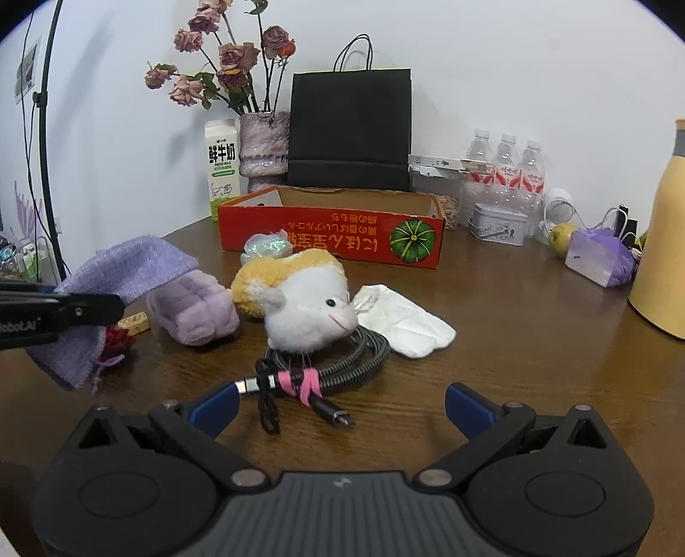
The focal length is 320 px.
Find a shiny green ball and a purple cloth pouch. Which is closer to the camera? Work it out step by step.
Shiny green ball: at (266, 247), depth ≈ 32.8 cm
Purple cloth pouch: at (129, 266), depth ≈ 18.0 cm
Compare the depths: 18.0 < 32.8
Closer: purple cloth pouch
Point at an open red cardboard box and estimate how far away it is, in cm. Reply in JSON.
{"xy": [334, 238], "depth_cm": 42.5}
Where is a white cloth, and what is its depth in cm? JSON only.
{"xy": [407, 321], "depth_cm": 27.3}
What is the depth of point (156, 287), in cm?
17.7
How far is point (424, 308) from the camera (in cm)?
32.2
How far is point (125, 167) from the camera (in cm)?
84.0
